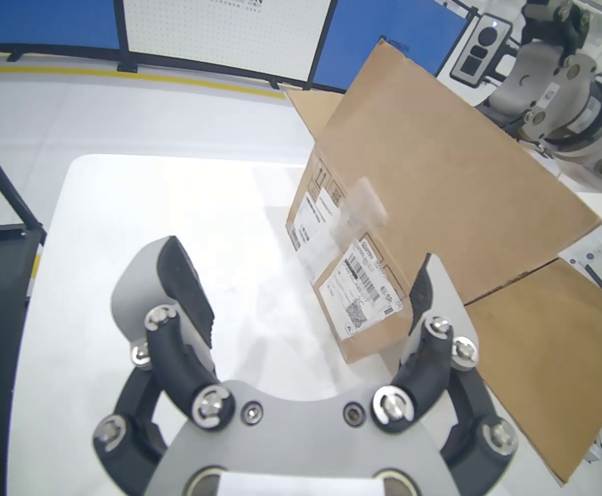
Depth reading at the surface at (497, 352)? In cm, please. Use a full sentence.
Answer: From the viewpoint of this photo, the surface at (497, 352) is 18.0cm away.
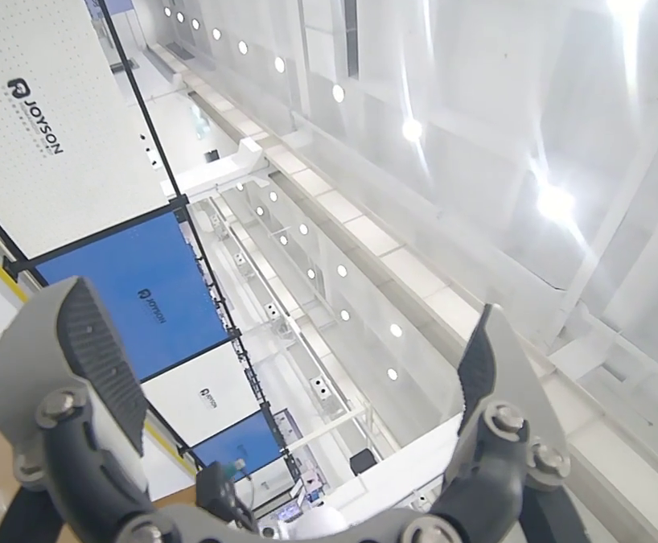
Depth reading at the surface at (635, 213)? In cm, please. Use a full sentence.
Answer: From the viewpoint of this photo, the surface at (635, 213) is 413.7cm away.
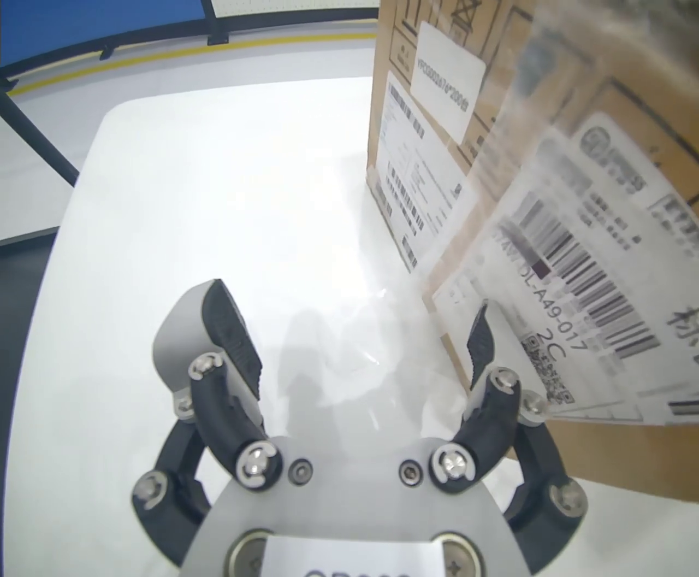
Depth reading at the surface at (327, 433)? In cm, please. Use a full sentence.
Answer: From the viewpoint of this photo, the surface at (327, 433) is 15.3cm away.
